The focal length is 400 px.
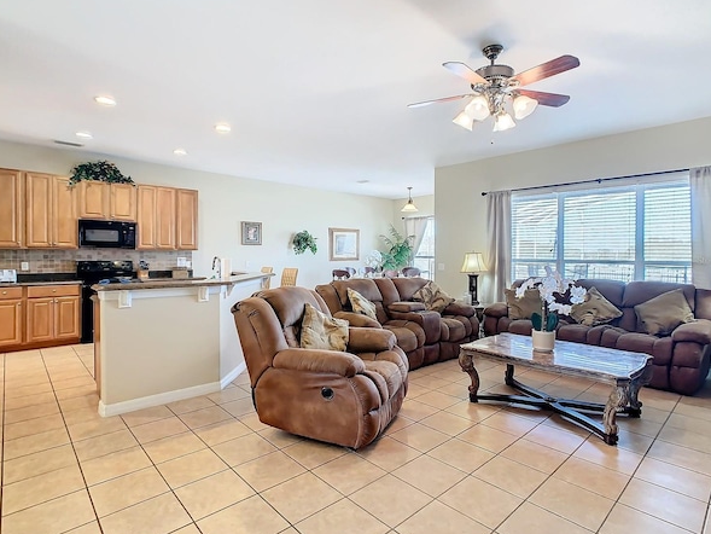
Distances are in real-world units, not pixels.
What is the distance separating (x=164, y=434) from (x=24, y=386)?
2.07m

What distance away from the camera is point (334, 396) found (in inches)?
101

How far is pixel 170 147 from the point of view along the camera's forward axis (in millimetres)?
5369

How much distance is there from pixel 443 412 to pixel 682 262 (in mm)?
3339

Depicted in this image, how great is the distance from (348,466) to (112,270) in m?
5.14

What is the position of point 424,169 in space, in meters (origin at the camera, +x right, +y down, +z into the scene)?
(1.17, -1.66, 6.70)

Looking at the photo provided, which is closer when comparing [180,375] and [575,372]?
[575,372]

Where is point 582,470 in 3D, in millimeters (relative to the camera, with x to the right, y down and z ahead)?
(1369, 1225, 2410)

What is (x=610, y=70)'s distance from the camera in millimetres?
3039

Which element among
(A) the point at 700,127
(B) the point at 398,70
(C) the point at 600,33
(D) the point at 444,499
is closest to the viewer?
(D) the point at 444,499

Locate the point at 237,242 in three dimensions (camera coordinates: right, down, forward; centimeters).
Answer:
(-221, -47, 739)

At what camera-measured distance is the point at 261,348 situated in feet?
9.20

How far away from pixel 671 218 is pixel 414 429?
3.88 meters

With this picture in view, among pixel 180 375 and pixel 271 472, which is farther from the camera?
pixel 180 375

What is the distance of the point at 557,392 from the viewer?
3.79 metres

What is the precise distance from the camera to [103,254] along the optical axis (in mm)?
6004

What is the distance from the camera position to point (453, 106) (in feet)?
12.6

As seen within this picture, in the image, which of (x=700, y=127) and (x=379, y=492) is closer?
(x=379, y=492)

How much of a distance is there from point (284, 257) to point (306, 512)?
21.0 ft

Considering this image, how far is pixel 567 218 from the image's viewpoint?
5.27 metres

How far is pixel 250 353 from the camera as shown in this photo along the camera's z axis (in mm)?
2857

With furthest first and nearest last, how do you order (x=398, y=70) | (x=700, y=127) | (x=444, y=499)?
(x=700, y=127)
(x=398, y=70)
(x=444, y=499)

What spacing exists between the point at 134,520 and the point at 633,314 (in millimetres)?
4870
